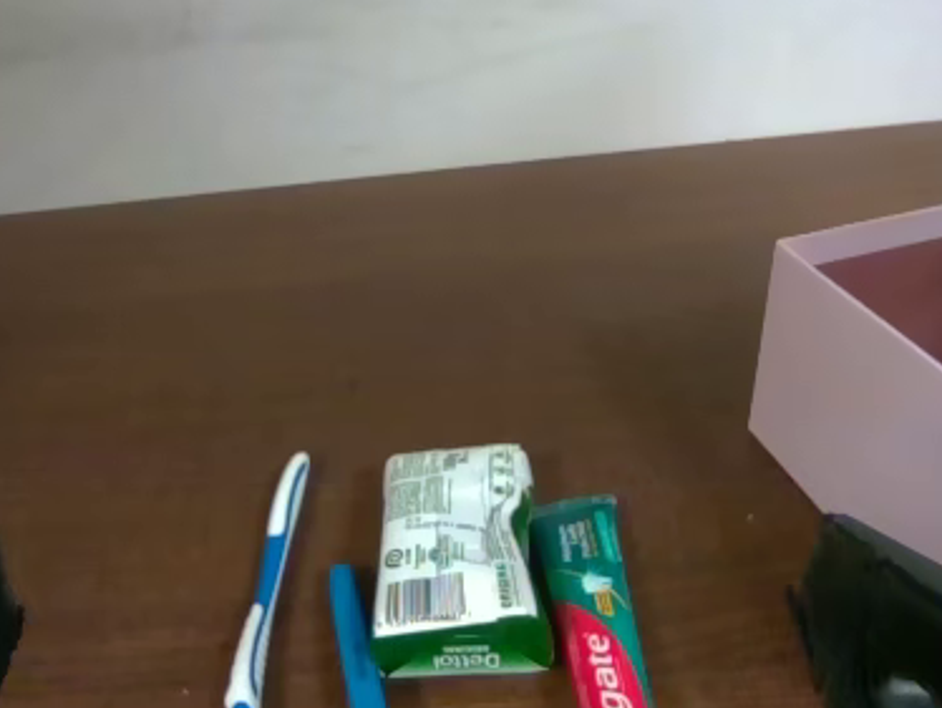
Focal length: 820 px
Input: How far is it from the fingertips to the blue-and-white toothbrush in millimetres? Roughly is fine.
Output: 195
